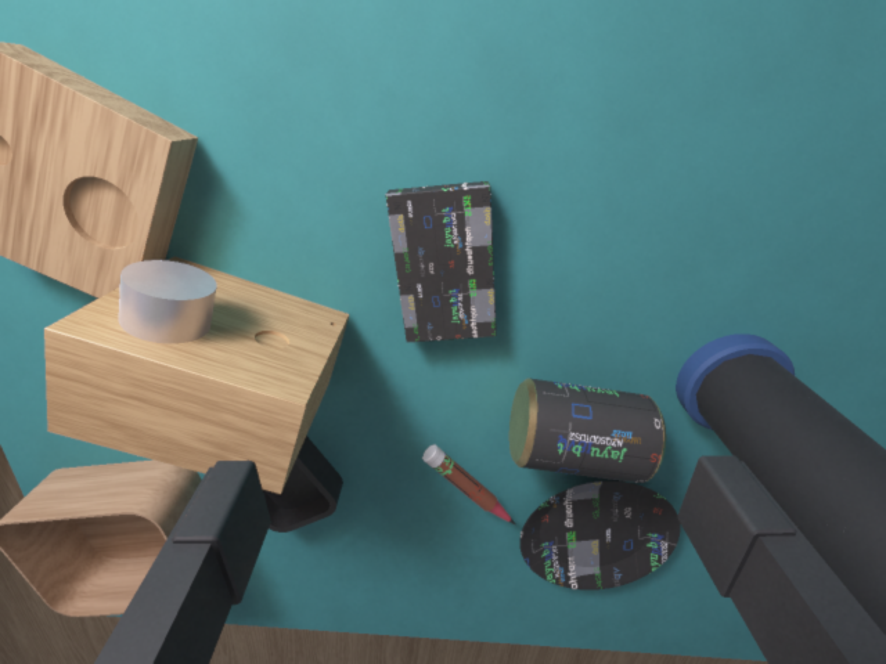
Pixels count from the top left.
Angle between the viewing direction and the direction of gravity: 27°
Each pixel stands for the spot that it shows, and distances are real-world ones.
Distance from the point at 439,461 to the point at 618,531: 220mm
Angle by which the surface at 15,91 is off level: 0°
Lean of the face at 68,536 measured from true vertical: 0°
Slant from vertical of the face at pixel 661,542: 62°
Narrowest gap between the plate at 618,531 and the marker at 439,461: 8mm
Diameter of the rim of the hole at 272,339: 23mm
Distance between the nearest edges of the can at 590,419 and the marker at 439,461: 65mm
